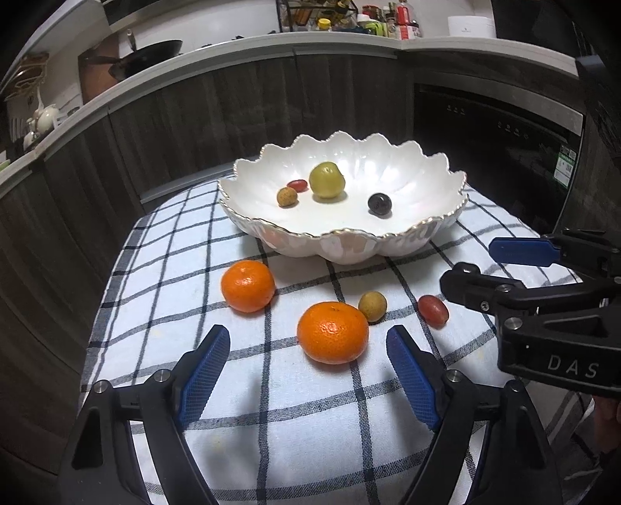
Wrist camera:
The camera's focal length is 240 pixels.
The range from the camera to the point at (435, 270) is 20 cm.
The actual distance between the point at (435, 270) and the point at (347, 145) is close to 25 cm.
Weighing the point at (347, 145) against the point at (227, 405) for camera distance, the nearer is the point at (227, 405).
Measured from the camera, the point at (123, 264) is 26 cm away.
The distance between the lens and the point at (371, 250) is 17 cm.
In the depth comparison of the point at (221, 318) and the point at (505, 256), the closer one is the point at (505, 256).
